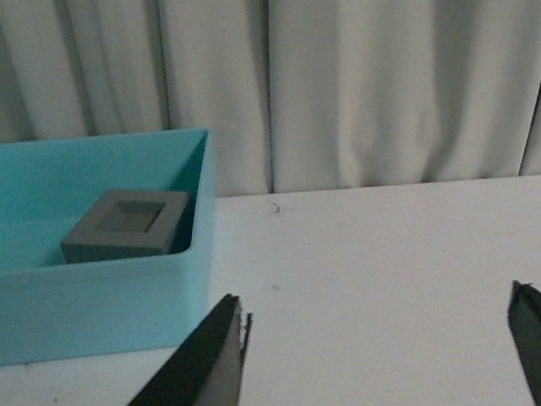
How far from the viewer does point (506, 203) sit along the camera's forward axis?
600 millimetres

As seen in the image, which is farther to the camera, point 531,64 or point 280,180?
point 280,180

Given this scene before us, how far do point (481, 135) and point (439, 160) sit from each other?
0.060 m

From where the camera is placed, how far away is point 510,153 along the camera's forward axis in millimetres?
629

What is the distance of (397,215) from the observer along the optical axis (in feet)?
1.950

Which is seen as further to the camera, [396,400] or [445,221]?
[445,221]

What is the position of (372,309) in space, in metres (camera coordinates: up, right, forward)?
(-0.097, 0.094, 0.471)

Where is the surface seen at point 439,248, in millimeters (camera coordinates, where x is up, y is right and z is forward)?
(-48, 179, 537)

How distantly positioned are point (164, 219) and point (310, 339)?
165mm

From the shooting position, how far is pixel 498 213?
1.912ft

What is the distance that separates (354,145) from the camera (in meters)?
0.628

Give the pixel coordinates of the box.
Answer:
[53, 283]

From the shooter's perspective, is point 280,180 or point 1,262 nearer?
point 1,262

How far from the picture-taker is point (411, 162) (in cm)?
64.4

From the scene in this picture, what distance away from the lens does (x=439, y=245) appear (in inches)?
21.32

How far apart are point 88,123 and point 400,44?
36.6cm

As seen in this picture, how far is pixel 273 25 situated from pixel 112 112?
20.5 centimetres

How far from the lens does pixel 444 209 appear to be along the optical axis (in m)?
0.597
